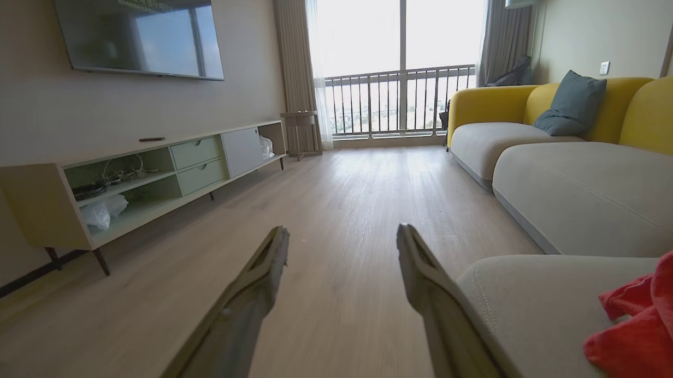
Query: What depth would a depth sensor at the camera report for the yellow-backed grey sofa at (582, 173)?
Result: 2.8 feet
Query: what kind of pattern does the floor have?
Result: It has a light wood-grain plank pattern.
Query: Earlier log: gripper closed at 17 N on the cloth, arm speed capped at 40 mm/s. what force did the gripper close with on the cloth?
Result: 17 N
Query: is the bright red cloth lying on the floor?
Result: No, the red cloth is on the sofa seat, not the floor.
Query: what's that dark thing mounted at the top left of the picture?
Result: It's a flat-screen TV on the wall.
Query: does the point at (285, 16) exceed 7 feet in distance from the camera
Result: yes
